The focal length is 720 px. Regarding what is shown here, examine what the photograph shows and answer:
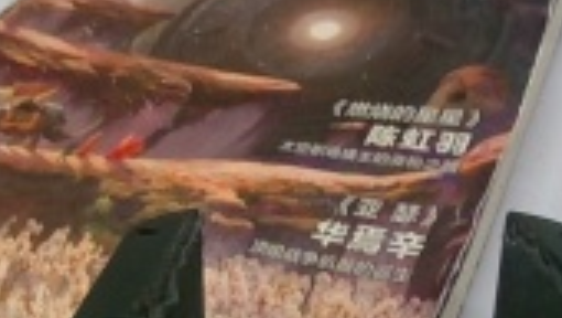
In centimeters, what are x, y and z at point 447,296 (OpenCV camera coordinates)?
(3.4, 2.8, 14.3)

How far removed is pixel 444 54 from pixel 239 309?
0.307 ft

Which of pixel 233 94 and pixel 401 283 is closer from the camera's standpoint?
pixel 401 283

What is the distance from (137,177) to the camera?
0.608ft

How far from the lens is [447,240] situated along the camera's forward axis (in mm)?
152

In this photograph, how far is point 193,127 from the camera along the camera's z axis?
0.197m

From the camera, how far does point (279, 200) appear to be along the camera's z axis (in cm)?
17.2

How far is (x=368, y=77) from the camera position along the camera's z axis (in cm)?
20.0

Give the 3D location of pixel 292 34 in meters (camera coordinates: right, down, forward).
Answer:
(0.004, -0.036, 0.221)

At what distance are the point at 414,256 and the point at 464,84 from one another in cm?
5.7

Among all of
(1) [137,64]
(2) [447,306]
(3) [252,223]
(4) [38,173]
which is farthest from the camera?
(1) [137,64]

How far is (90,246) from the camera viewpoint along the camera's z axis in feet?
0.559

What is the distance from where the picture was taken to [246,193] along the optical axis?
0.175 meters

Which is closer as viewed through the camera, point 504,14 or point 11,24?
point 504,14

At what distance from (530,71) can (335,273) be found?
7.7cm

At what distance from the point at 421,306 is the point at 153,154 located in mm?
85

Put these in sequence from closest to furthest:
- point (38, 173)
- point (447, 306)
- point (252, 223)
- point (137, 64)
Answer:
point (447, 306) < point (252, 223) < point (38, 173) < point (137, 64)

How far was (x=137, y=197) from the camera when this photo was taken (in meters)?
0.180

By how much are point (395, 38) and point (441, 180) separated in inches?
2.32

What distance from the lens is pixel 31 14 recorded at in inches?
10.09

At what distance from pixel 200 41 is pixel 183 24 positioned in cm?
1.3

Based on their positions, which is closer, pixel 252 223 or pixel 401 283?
pixel 401 283

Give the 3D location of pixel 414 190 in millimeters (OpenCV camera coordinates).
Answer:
(31, 7, 165)
